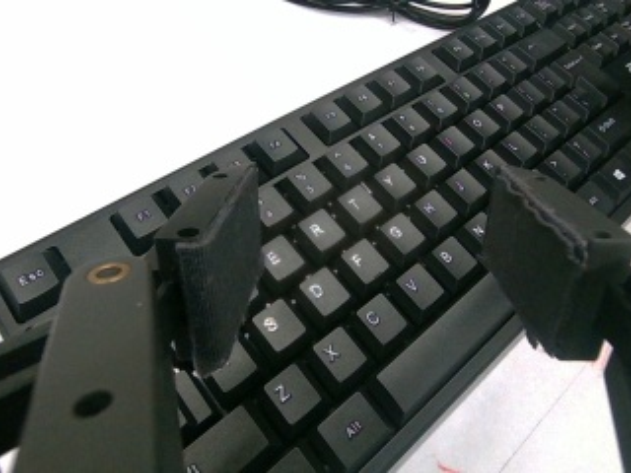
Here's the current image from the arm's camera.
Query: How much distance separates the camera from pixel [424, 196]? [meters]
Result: Approx. 0.173 m.
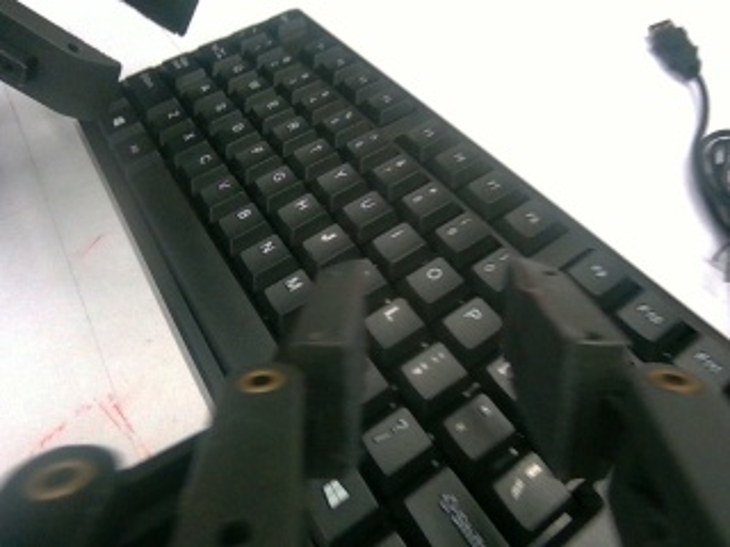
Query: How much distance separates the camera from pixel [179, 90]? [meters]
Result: Approx. 0.234 m.
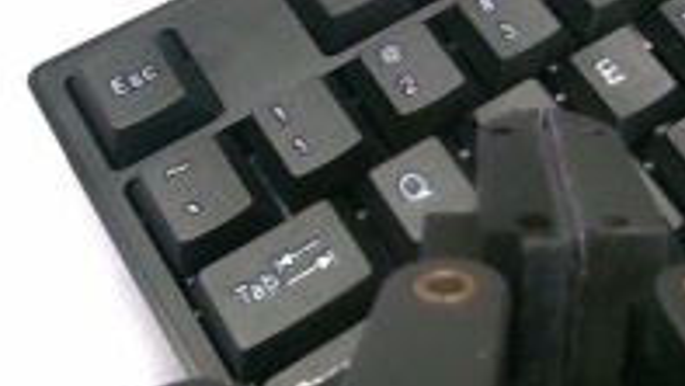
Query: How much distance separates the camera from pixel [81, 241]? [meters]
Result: Approx. 0.140 m.
